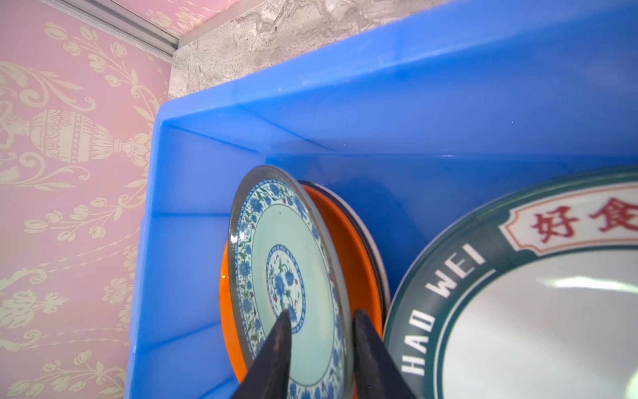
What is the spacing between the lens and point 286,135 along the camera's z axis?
0.14m

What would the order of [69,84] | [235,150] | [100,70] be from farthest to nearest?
[100,70] → [69,84] → [235,150]

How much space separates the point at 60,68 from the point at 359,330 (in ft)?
1.88

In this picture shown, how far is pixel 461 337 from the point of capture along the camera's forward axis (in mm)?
106

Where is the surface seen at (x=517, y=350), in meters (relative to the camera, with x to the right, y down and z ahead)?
(0.085, 0.063, 0.096)

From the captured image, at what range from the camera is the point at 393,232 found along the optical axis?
146 millimetres

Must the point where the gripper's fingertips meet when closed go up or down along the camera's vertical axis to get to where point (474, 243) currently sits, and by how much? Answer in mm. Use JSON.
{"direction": "up", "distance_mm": 30}

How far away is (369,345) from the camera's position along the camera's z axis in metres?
0.07

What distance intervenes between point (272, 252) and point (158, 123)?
0.388ft

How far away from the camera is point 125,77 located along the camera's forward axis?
1.403 ft

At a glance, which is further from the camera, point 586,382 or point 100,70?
point 100,70

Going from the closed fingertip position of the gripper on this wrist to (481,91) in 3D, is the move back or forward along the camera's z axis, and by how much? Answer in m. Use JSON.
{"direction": "back", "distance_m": 0.032}

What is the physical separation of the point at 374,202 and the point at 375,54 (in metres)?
0.11

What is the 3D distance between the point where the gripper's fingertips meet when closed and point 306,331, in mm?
49

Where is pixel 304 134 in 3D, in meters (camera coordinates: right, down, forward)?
(-0.009, -0.033, 0.132)

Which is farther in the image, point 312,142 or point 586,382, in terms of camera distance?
point 312,142

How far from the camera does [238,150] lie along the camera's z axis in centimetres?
20.5

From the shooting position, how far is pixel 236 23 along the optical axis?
0.29 m

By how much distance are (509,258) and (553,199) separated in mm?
27

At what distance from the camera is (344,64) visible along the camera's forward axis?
0.216 feet

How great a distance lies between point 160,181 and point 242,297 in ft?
0.34

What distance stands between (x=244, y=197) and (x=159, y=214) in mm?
63

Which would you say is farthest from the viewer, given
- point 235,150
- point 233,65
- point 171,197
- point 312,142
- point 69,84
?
point 69,84

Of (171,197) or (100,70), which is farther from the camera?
(100,70)

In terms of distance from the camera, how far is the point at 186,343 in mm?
186

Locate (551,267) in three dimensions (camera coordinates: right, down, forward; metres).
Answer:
(0.093, 0.027, 0.090)

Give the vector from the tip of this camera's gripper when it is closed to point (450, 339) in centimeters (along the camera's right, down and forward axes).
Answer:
(6.4, 1.5, 1.4)
